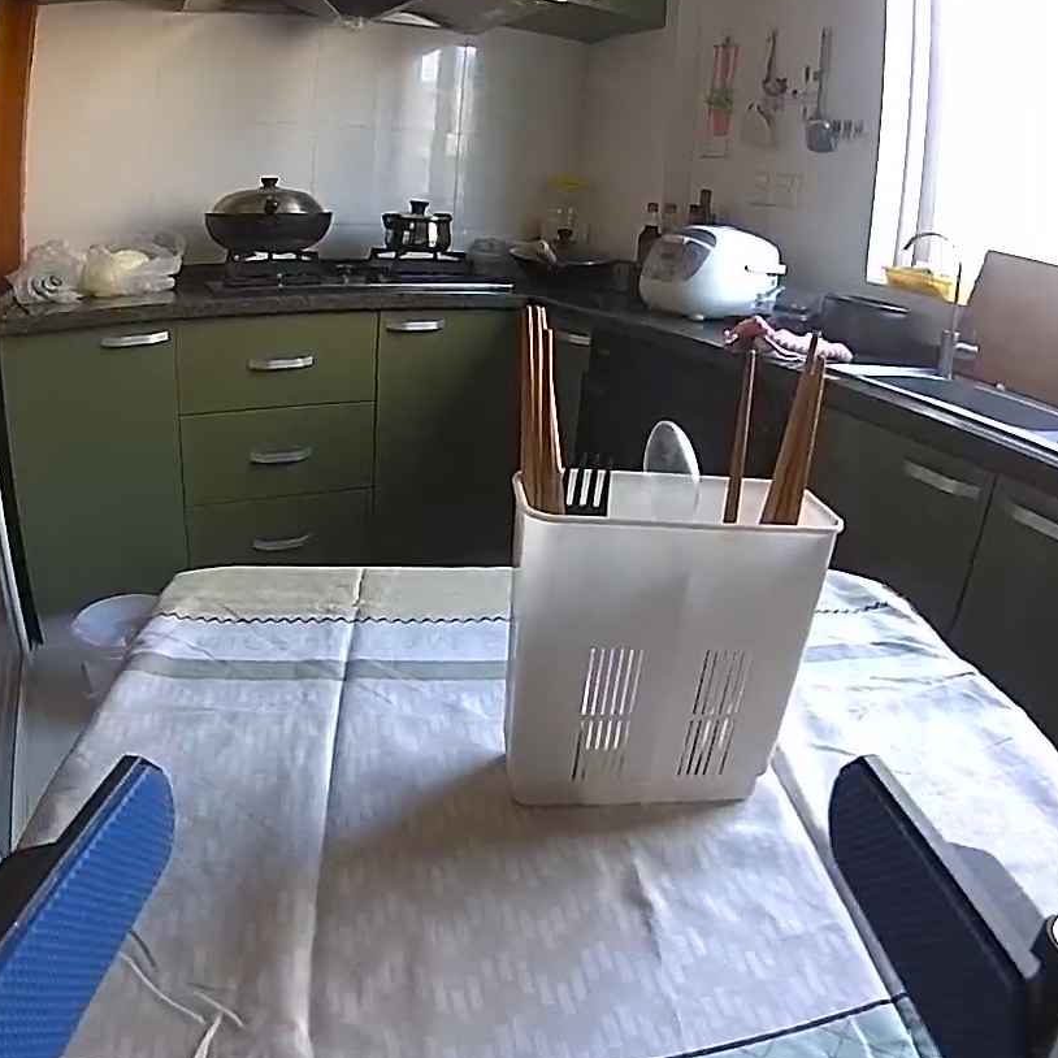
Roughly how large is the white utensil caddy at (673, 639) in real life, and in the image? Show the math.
True span: about 16.1 cm
Opposite edges: (667, 801), (679, 480)
Span in the image = sqrt((679 - 667)^2 + (801 - 480)^2) = 321 px
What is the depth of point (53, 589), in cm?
168.8
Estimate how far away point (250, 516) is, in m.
1.840
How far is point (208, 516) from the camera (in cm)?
179.2
